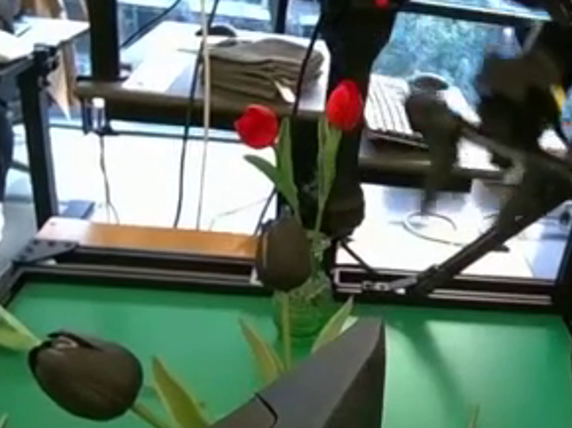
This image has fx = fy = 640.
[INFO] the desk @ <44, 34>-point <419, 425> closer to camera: point <419, 425>
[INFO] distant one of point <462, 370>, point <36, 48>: point <36, 48>
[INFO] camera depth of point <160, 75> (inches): 48.9
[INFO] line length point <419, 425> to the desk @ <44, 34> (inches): 80.1
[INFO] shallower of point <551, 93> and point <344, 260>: point <551, 93>
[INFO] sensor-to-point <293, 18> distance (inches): 50.1
